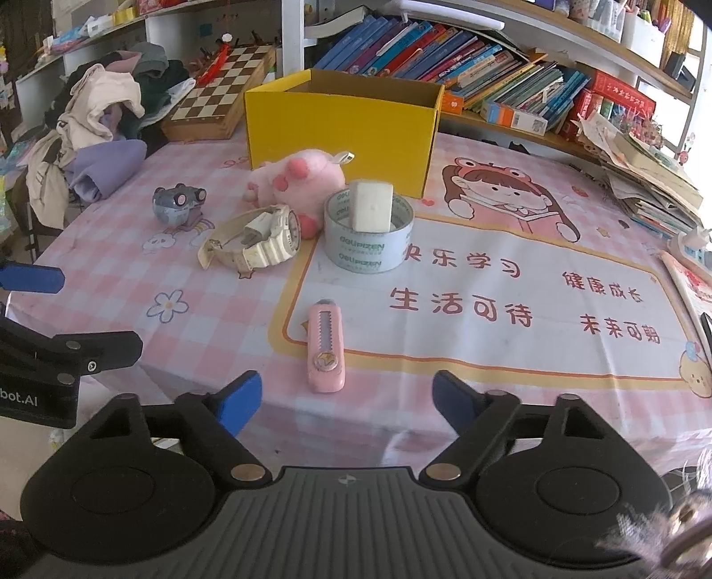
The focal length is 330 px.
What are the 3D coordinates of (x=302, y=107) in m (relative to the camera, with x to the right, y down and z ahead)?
(-0.050, -0.224, 0.347)

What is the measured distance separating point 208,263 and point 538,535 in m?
0.315

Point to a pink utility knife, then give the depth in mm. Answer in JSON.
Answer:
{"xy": [326, 345], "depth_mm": 229}

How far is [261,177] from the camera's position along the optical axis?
1.044ft

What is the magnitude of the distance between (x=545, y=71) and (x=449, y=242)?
0.572 meters

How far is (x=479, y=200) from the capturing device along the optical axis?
0.410 meters

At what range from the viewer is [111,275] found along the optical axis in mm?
286

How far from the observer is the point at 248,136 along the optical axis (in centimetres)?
39.6

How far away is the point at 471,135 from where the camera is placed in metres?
0.643

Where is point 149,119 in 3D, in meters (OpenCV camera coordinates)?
(-0.376, -0.340, 0.491)

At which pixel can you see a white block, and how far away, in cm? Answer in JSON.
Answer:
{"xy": [373, 205], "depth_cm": 25.3}

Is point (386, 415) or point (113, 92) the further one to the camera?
point (113, 92)

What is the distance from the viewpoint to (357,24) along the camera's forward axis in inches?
21.01

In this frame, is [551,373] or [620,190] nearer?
[551,373]

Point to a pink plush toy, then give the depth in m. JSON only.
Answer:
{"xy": [296, 181], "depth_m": 0.297}

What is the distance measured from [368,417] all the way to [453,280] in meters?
0.157

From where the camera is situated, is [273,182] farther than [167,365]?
Yes

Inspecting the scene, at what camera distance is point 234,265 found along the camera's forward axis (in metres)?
0.288

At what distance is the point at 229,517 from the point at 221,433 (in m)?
0.028

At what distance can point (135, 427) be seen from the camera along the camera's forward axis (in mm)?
61

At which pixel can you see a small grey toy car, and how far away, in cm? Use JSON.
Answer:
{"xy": [178, 205], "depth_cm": 30.3}

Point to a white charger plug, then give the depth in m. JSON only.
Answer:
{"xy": [258, 230], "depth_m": 0.295}

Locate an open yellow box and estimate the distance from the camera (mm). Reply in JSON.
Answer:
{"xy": [343, 129], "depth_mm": 355}
